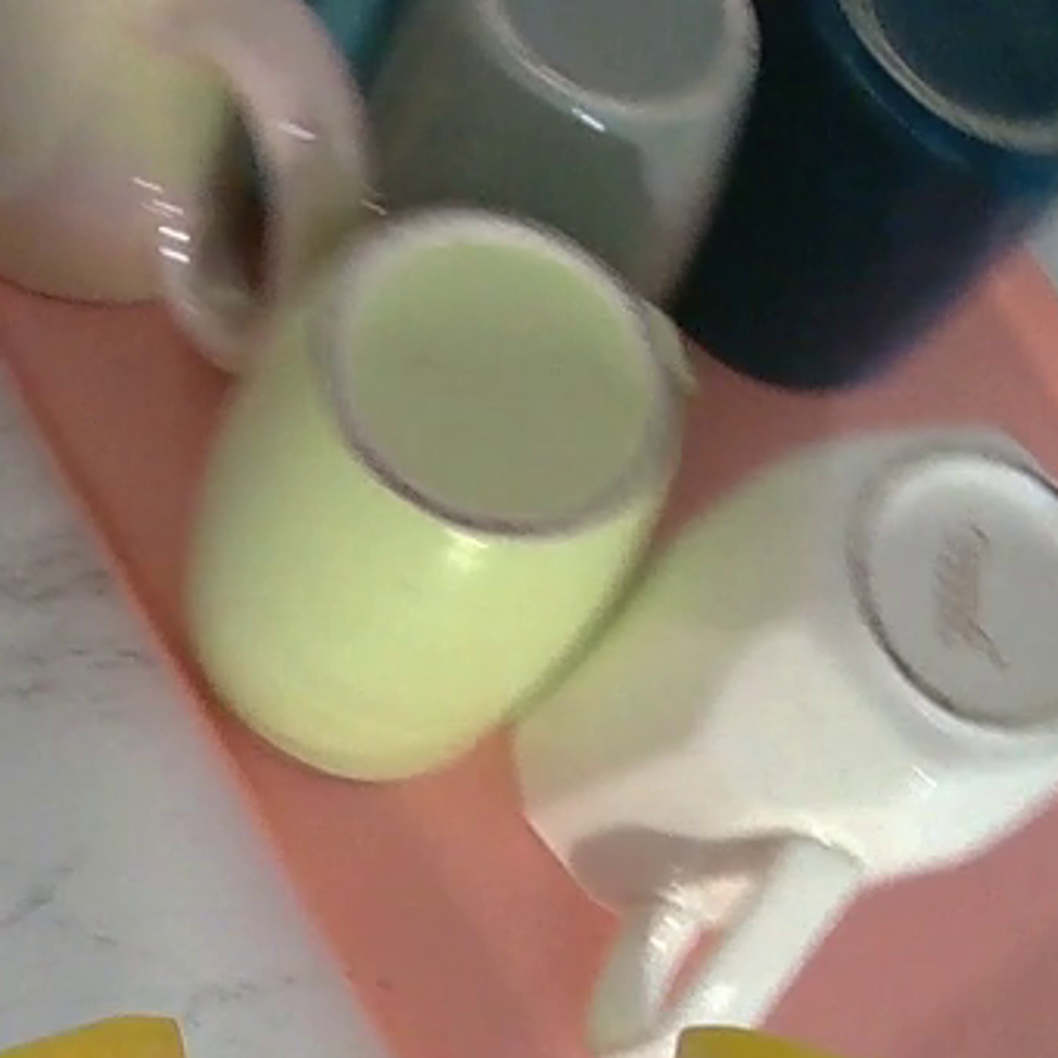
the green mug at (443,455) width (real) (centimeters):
7
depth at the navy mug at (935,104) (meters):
0.24
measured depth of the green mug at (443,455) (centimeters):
18
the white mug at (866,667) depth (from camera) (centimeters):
18
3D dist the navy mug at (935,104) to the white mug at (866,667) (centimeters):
14
